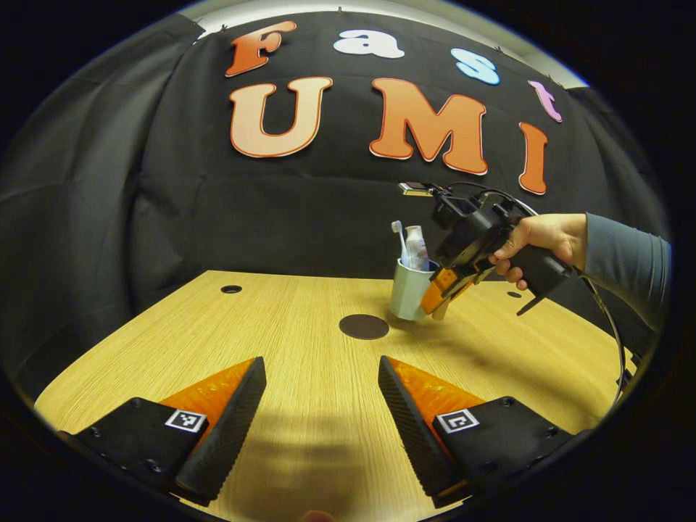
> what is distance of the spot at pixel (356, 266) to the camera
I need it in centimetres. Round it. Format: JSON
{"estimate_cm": 70}
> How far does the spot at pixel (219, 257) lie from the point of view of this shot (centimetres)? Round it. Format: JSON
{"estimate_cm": 64}
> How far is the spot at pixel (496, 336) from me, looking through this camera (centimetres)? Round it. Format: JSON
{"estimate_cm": 42}
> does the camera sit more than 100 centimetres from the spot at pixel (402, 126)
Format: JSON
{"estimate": false}
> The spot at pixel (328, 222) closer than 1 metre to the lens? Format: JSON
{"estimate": true}
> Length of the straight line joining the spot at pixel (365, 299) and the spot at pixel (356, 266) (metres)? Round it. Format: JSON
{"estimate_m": 0.15}
